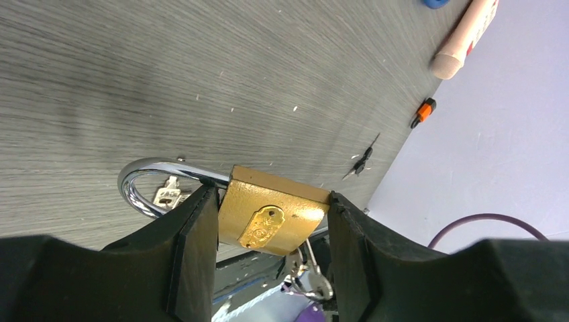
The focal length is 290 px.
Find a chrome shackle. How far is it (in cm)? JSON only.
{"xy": [151, 166], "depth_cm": 14.2}
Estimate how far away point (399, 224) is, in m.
0.749
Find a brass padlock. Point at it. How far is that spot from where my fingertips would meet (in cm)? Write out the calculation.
Where the fingertips would meet: at (278, 197), depth: about 14.9 cm
Brass padlock: at (273, 210), depth: about 14.2 cm
Ahead = object depth - fingertip depth = 14.2 - 14.9 = -0.7 cm
Right of the fingertips: about -0.2 cm
Down from the fingertips: about 0.6 cm
Distance = sqrt(ahead^2 + right^2 + down^2) = sqrt((-0.7)^2 + (-0.2)^2 + 0.6^2) = 0.9 cm
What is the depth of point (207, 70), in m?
0.187
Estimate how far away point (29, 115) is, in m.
0.129
